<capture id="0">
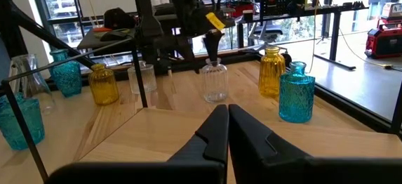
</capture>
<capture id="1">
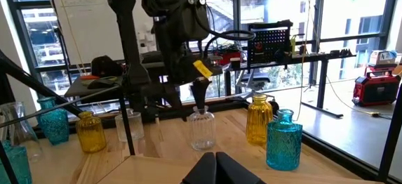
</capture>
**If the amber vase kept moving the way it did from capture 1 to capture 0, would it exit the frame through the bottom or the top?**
the top

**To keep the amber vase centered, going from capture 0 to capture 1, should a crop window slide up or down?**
down

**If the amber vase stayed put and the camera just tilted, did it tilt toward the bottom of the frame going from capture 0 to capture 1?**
no

